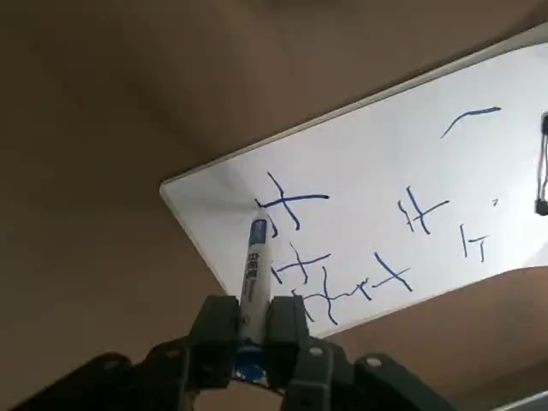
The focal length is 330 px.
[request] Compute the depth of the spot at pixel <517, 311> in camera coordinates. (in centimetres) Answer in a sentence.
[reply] In this image, the depth of the spot at pixel <517, 311> is roughly 36.5 cm.
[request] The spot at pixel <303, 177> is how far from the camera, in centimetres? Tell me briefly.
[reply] The depth of the spot at pixel <303, 177> is 24.5 cm.
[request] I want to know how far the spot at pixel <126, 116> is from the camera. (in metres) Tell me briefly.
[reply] The depth of the spot at pixel <126, 116> is 0.208 m.
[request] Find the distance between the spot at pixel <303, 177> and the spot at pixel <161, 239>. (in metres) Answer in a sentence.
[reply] The 3D distance between the spot at pixel <303, 177> and the spot at pixel <161, 239> comes to 0.120 m.
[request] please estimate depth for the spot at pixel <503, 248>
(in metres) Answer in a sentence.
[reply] In this image, the depth of the spot at pixel <503, 248> is roughly 0.309 m.
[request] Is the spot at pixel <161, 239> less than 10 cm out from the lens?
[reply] Nope.
